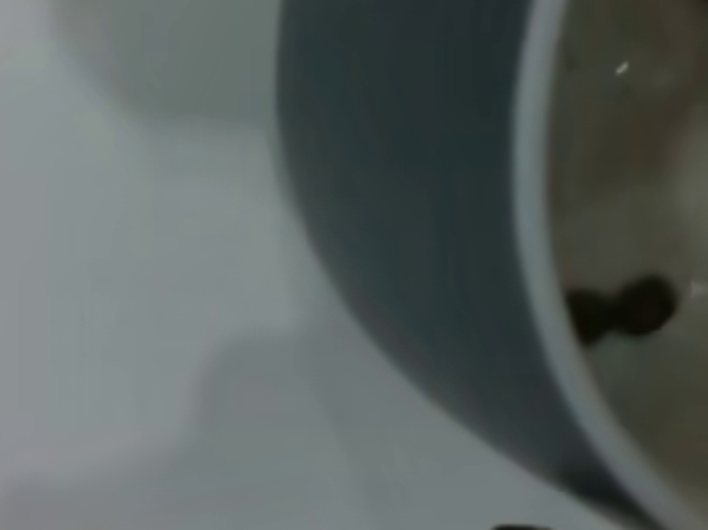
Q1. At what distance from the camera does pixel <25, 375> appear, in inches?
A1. About 6.8 in

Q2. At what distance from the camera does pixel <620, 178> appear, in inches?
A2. About 7.2 in

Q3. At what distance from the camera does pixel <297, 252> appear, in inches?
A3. About 7.0 in

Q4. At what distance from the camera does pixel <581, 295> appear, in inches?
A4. About 7.3 in

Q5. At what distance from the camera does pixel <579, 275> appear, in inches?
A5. About 7.3 in

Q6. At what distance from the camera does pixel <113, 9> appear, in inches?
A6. About 6.5 in

